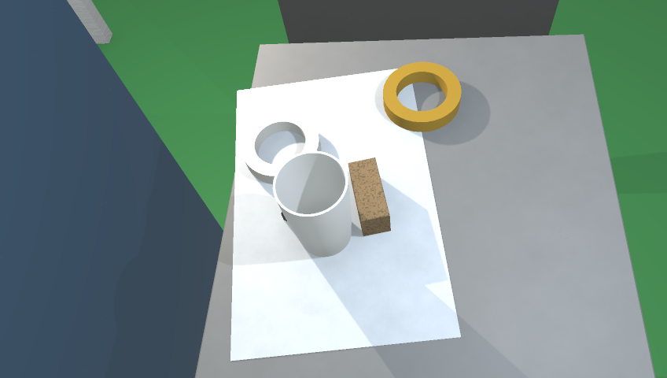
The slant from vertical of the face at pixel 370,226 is 0 deg.
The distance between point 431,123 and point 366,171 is 13 centimetres.
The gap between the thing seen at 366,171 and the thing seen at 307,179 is 1 centimetre.
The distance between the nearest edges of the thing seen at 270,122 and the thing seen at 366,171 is 6 centimetres.
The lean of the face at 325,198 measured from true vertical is 4 deg.
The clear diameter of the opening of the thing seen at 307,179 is 8 centimetres.
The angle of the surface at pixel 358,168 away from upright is 90 deg.
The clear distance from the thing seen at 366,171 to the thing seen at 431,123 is 9 centimetres.
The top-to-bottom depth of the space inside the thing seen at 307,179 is 13 centimetres.
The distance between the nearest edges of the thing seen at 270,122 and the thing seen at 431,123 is 11 centimetres.
